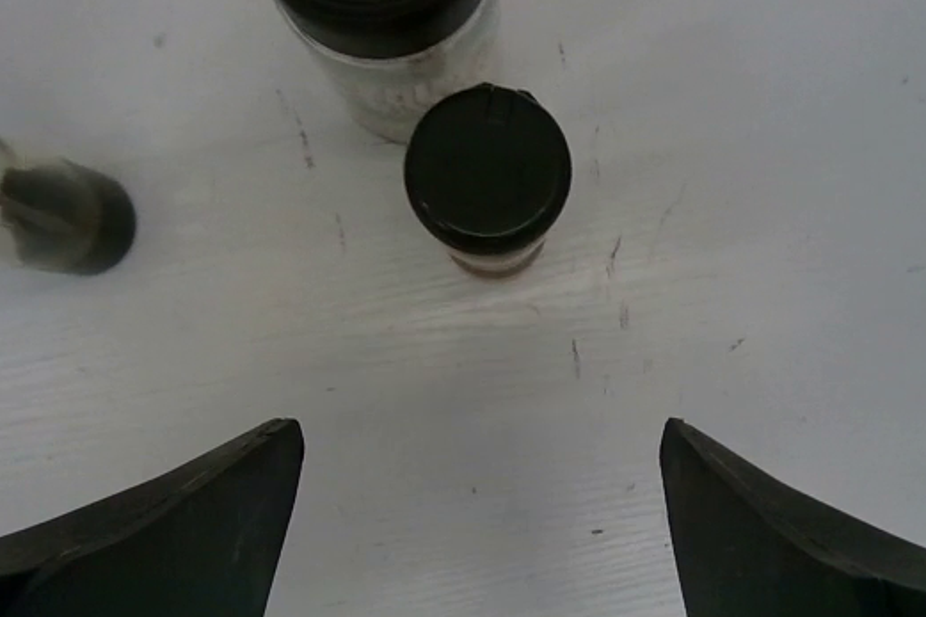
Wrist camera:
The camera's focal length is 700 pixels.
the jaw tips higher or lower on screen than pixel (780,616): higher
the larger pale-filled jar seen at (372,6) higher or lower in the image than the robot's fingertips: higher
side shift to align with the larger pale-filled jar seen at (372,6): left by 2.7 centimetres
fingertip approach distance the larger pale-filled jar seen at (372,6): 9.2 centimetres
